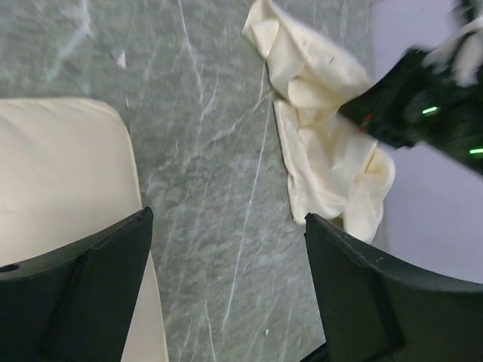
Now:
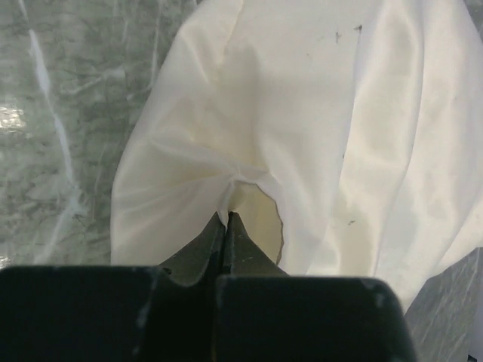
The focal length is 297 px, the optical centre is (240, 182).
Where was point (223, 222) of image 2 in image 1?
on the gripper
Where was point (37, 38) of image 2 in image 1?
out of view
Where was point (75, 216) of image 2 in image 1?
[87, 36]
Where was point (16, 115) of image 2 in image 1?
out of view
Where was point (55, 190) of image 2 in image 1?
[75, 14]
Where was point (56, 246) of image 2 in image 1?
[73, 50]
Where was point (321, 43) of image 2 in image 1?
out of view
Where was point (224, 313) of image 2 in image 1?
on the gripper
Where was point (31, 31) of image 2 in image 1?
out of view
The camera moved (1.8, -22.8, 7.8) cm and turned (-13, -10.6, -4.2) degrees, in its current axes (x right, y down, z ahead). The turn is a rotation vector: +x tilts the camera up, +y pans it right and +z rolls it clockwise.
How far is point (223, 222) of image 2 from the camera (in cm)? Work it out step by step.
Same point in image 1: it moves with the camera, so can't triangulate
Estimated depth ≈ 12.7 cm
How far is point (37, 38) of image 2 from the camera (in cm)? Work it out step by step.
Same point in image 1: out of view, so can't triangulate
Estimated depth ≈ 15.4 cm
